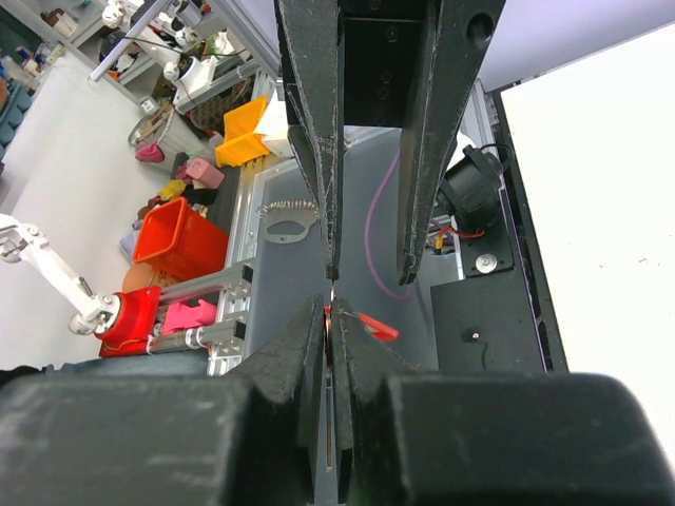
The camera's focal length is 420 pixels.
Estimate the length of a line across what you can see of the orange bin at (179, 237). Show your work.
Real size ≈ 38.5 cm
Opposite edges: (162, 278), (200, 214)
Size in the image = √((200 - 162)² + (278 - 214)²) = 74 px
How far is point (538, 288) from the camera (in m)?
0.553
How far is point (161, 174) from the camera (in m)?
2.838
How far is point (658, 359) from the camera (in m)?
0.448
